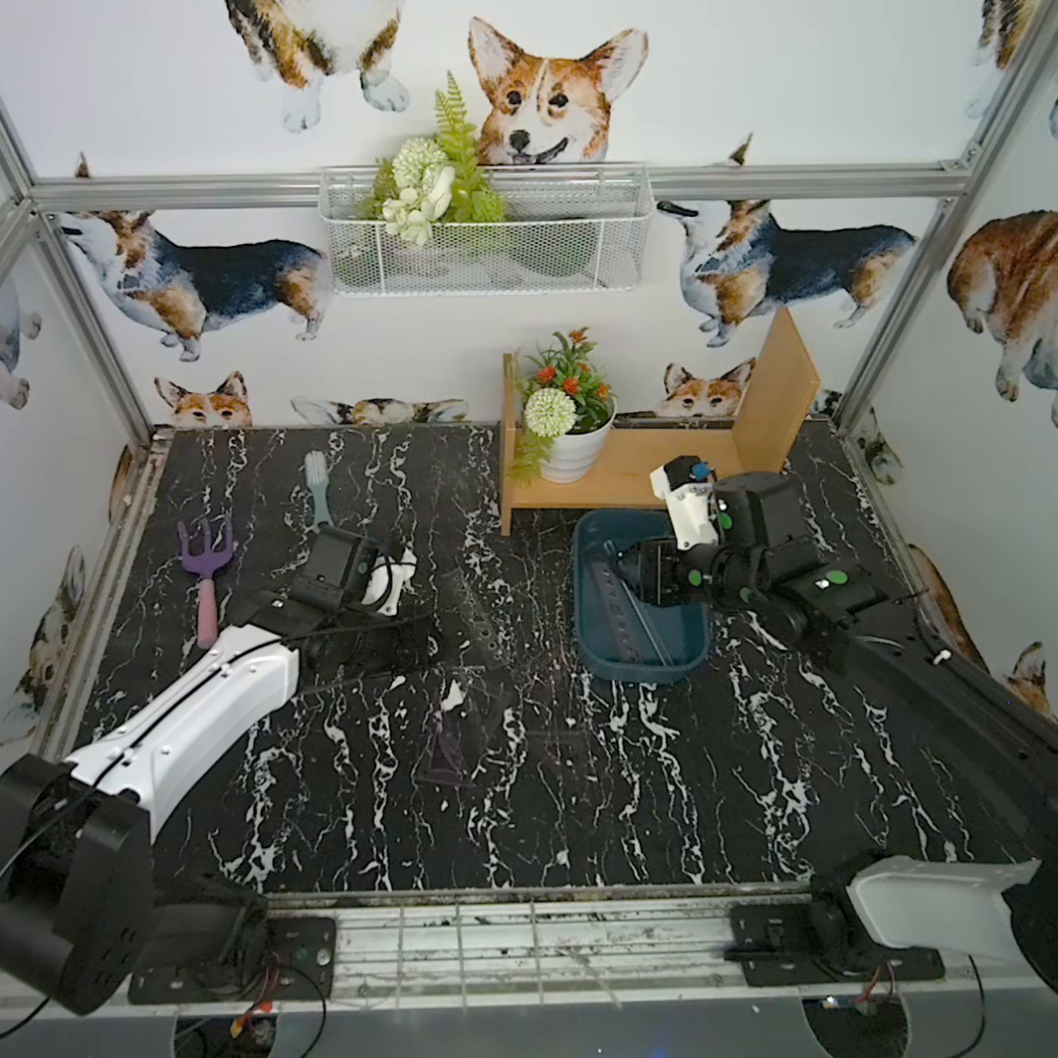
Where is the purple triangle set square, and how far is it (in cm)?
(442, 762), 88.5 cm
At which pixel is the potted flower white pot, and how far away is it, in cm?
(567, 412), 93.4 cm
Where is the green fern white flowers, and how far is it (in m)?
(423, 183), 0.814 m
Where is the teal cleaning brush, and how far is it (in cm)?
(317, 462), 119.0 cm
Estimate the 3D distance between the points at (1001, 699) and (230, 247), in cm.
97.3
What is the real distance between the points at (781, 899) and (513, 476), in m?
0.562
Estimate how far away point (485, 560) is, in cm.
107.1
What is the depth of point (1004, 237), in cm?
92.9
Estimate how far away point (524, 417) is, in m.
0.924
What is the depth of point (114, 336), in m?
1.124
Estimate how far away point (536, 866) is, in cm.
81.3
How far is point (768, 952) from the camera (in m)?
0.751
